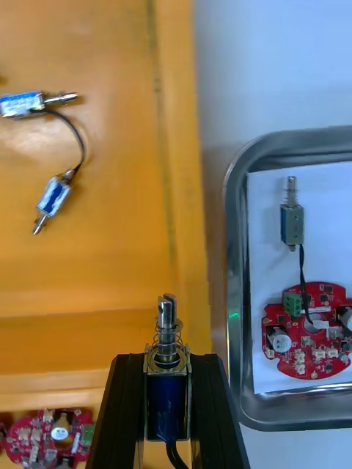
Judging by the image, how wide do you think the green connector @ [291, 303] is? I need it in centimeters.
1.4
